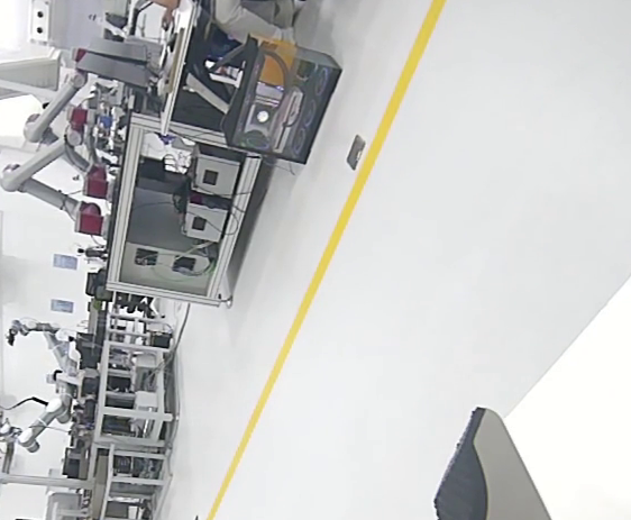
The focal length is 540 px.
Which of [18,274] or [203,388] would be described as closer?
[203,388]

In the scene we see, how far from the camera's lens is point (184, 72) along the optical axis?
9.619 feet

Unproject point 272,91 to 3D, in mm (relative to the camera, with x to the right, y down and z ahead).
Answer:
(-221, -807, 2861)

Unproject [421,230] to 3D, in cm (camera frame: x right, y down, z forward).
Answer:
(33.3, -8.5, 189.0)

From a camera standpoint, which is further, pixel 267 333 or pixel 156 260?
pixel 156 260

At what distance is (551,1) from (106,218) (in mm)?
3061

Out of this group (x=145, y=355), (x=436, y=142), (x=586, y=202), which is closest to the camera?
(x=586, y=202)

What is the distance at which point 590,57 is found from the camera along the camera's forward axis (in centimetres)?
144.3

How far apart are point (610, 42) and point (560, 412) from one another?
116.7 centimetres

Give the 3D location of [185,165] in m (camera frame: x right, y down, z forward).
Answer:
(-0.904, -0.664, 3.903)

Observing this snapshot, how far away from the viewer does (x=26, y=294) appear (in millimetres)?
8663

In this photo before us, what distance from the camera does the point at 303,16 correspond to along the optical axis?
11.548 ft

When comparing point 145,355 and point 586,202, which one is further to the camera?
point 145,355

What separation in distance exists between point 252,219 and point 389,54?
5.129 feet

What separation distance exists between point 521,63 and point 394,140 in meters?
0.599

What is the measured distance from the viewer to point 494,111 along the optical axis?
5.607 ft

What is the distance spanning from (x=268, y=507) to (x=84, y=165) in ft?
9.119

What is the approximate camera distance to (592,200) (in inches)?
52.32

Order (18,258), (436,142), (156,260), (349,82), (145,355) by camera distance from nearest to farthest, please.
(436,142), (349,82), (156,260), (145,355), (18,258)

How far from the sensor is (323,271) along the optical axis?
2517 millimetres

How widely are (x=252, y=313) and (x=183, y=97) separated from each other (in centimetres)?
129.6

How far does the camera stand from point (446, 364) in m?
1.622

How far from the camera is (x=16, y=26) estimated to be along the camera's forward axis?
8.875 m
